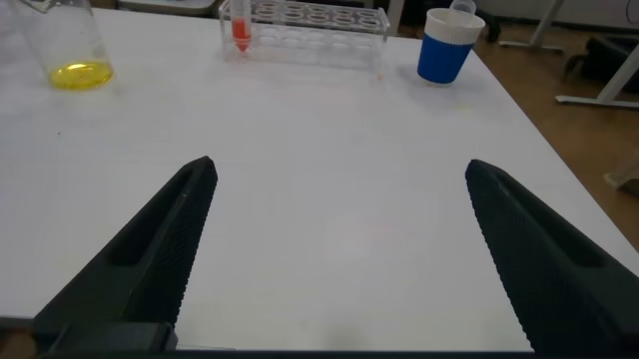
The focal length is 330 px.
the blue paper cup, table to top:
93mm
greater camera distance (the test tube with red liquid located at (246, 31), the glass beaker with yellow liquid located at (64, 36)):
The test tube with red liquid
